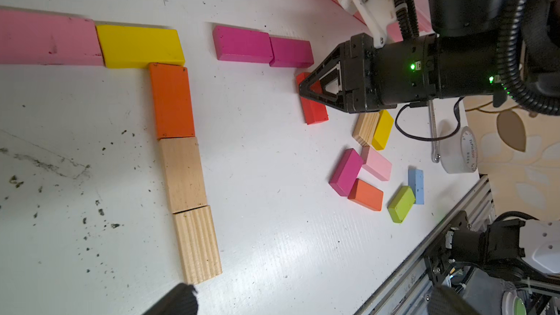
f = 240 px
The approach-axis offset between the TCP and the pale pink block at (46, 41) is 120 mm.
The lateral correction needed for the orange block at (174, 120) is to the left.
To line the gripper up with the pale pink block at (46, 41), it should move 184 mm left and 80 mm up.
